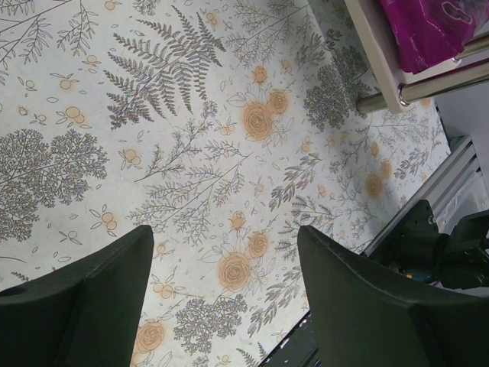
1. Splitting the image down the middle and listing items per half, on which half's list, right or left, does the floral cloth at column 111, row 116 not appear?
Right
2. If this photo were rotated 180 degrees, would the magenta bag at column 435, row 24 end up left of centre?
Yes
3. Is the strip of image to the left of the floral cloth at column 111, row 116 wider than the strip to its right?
No
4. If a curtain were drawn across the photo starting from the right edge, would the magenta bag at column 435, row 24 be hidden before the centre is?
Yes
